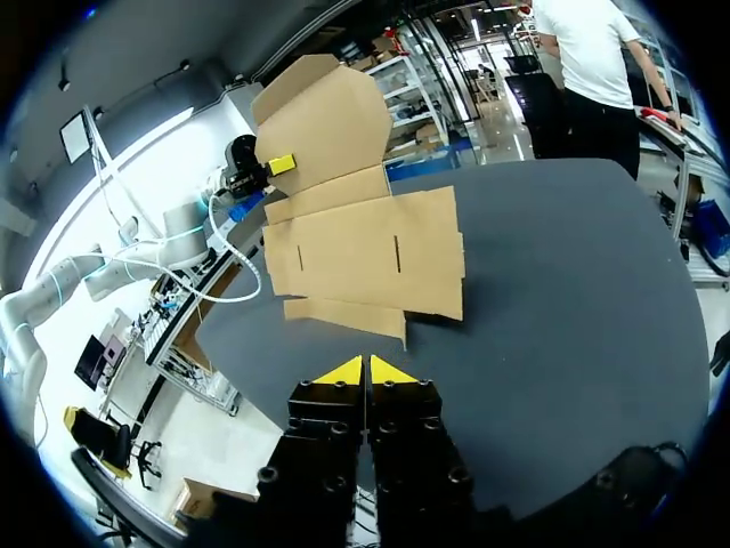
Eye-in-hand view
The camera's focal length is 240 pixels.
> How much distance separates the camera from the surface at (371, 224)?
around 28.3 cm
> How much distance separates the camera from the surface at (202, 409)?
around 146.8 cm
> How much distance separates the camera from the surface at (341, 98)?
around 22.7 cm
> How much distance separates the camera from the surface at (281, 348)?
around 39.4 cm
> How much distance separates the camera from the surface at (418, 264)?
around 25.8 cm
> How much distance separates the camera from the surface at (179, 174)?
around 235.0 cm
